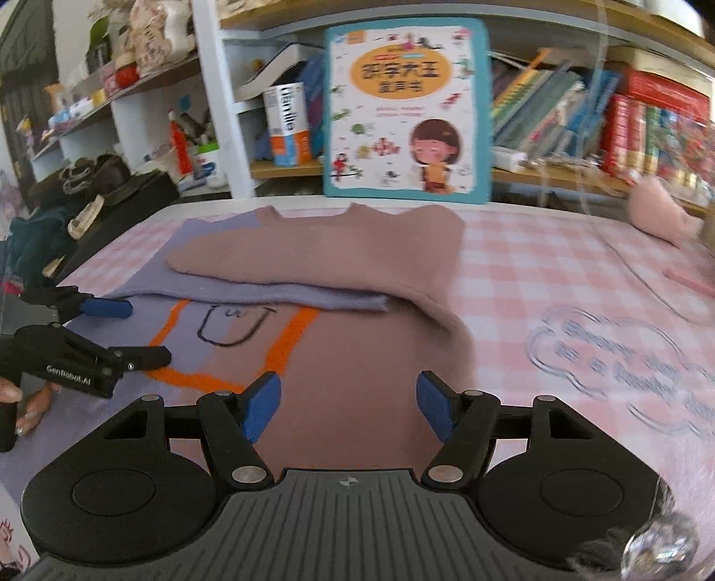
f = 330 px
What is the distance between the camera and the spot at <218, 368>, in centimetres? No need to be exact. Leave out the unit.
22
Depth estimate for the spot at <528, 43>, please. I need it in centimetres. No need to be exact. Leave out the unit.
40
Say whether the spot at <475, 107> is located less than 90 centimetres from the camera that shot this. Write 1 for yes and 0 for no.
1
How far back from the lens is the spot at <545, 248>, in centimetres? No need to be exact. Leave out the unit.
31
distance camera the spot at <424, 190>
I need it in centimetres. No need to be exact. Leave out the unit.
44
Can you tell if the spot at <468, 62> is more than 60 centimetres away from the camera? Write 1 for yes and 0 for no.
0
